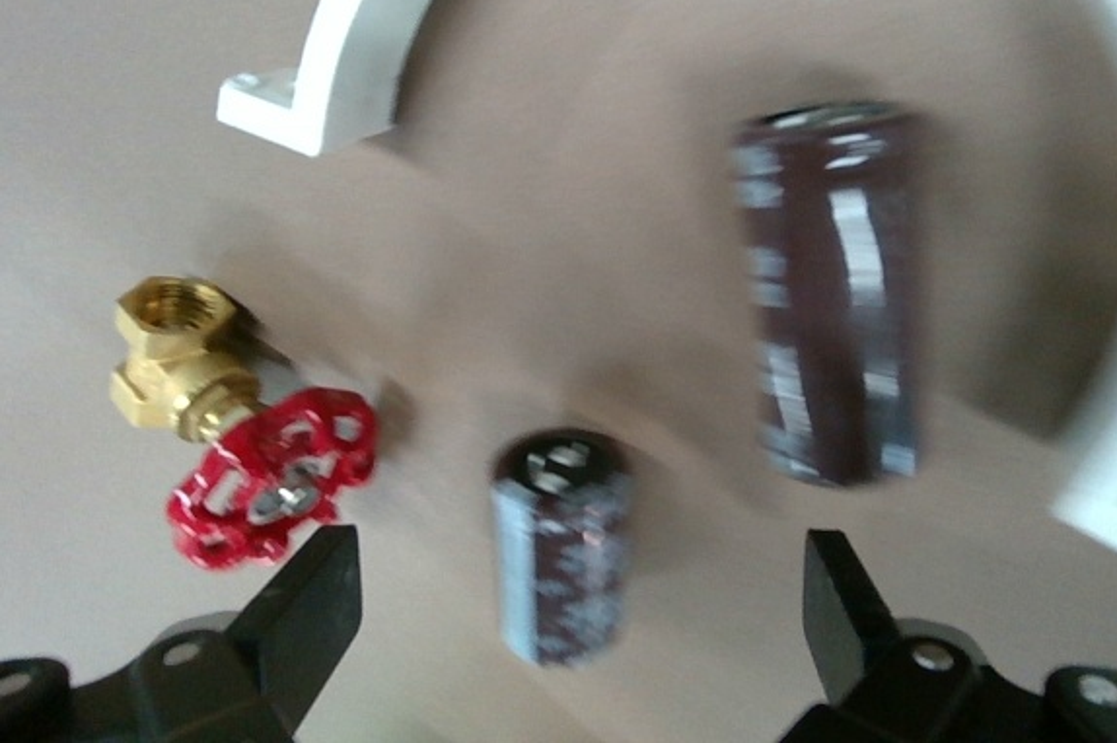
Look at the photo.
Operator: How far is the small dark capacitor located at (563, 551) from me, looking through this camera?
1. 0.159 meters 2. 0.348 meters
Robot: 1
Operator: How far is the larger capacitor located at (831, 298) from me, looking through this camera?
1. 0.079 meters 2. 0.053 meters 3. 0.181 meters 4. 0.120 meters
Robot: 4
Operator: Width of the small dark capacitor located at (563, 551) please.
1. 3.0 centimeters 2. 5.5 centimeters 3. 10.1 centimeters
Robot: 1
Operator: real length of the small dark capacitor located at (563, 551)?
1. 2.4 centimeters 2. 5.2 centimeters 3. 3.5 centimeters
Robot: 2
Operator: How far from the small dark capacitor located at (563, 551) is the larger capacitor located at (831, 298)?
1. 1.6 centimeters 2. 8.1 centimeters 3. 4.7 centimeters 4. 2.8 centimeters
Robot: 2
